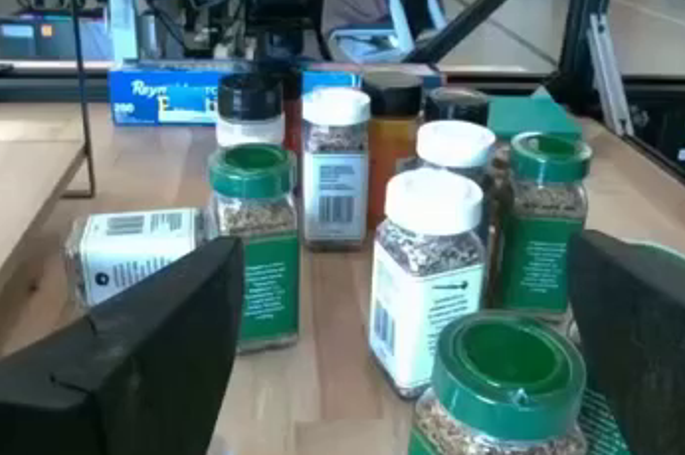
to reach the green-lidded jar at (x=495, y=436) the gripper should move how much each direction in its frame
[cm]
right: 3.1, then down: 8.2, then forward: 4.5
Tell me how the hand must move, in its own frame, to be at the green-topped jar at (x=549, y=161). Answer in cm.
right: 9.7, then down: 6.9, then forward: 22.4
